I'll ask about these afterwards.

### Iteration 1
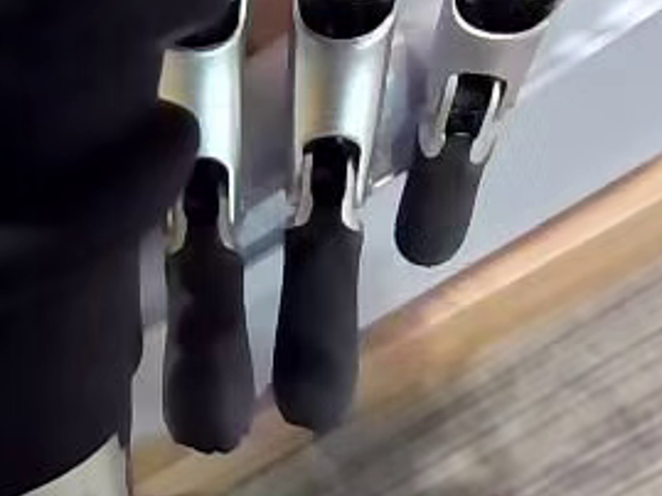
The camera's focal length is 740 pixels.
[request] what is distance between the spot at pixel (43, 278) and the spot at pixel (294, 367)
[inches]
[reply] 3.6
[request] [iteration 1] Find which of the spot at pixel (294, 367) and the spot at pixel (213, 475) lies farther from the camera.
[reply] spot at pixel (213, 475)
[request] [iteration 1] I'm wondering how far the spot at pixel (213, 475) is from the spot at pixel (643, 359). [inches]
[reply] 13.4

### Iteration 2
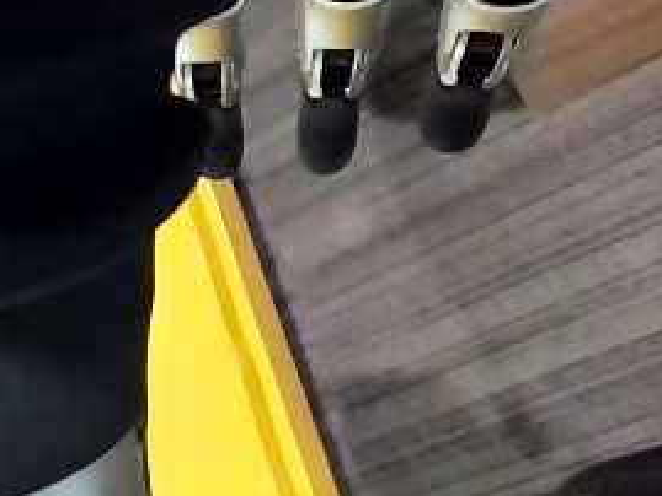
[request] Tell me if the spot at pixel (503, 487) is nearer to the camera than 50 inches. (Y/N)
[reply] Y.
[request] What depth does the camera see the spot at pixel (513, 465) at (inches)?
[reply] 22.9
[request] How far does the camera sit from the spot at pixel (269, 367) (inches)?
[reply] 17.7
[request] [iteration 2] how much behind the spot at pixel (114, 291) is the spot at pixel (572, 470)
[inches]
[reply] 20.1
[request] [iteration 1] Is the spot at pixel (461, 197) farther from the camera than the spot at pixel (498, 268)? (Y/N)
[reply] N.

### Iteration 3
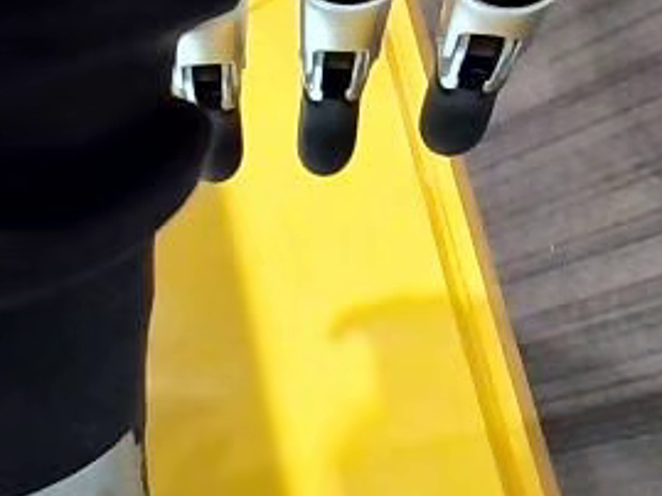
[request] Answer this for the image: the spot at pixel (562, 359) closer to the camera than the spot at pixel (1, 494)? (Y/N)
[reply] N.
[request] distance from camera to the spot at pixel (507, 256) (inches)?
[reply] 25.5
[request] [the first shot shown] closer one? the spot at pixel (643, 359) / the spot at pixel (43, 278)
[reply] spot at pixel (43, 278)
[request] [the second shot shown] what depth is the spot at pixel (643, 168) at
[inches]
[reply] 24.1
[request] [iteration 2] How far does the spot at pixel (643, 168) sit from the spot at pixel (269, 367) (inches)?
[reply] 13.3
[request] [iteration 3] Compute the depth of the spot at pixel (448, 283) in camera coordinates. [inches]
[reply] 16.7
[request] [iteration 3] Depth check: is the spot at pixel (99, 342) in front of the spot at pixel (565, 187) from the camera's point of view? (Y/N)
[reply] Y.
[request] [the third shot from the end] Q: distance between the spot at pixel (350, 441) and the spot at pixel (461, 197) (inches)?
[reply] 18.5
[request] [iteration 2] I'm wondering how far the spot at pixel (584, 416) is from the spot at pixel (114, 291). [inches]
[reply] 22.4
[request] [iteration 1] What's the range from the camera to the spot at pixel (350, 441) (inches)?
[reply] 23.5
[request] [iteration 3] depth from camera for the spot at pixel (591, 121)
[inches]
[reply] 25.4
